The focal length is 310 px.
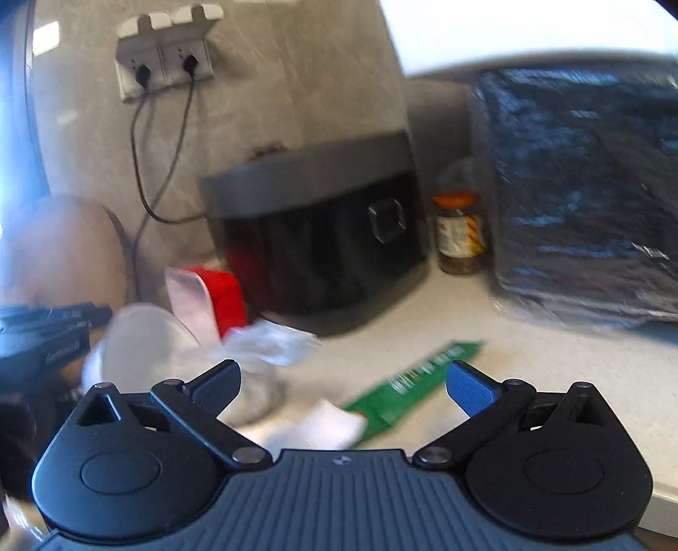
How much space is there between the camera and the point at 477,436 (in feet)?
0.206

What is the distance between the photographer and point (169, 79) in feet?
1.514

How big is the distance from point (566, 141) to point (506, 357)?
19.8 centimetres

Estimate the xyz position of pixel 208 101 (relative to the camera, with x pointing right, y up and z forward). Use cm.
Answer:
(-27.2, 39.1, 53.0)

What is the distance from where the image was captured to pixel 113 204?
46.8 cm

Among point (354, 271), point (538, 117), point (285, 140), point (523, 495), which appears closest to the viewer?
point (523, 495)

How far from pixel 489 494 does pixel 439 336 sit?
288 millimetres

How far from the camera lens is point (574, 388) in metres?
0.077

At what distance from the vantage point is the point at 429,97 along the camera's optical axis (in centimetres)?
44.7

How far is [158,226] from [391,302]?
45.8cm

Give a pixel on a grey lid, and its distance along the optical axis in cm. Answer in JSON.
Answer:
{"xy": [311, 176], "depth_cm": 29.5}

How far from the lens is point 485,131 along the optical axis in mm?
245

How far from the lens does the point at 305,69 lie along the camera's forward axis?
552 mm

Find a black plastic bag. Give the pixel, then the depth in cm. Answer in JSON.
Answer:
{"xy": [584, 190], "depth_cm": 19.5}

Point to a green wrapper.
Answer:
[406, 385]

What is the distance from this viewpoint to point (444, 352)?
0.920 feet

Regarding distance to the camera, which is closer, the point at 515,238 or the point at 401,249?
the point at 515,238

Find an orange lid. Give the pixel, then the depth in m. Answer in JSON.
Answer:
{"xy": [456, 201], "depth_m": 0.378}

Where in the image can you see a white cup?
(140, 342)

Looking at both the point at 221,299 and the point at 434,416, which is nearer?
the point at 434,416

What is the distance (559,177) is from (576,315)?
0.447ft

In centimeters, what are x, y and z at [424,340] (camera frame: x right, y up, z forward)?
(8.6, -4.9, 32.1)
